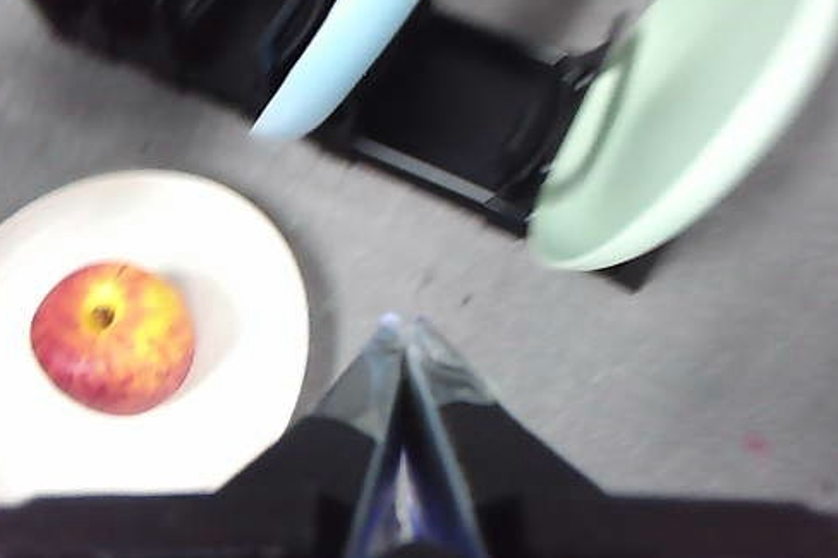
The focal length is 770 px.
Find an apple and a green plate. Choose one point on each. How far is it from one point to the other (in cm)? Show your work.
Apple: pixel (110, 333), depth ~ 35.3 cm
Green plate: pixel (710, 76), depth ~ 35.7 cm
Gap across the image ~ 29.8 cm
Depth gap = 35.7 - 35.3 = 0.4 cm
Straight-line distance = sqrt(gap across the image**2 + depth gap**2) = sqrt(29.8**2 + 0.4**2) = 29.8 cm
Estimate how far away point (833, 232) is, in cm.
42.8
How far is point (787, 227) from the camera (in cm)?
43.1
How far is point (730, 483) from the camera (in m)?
0.377
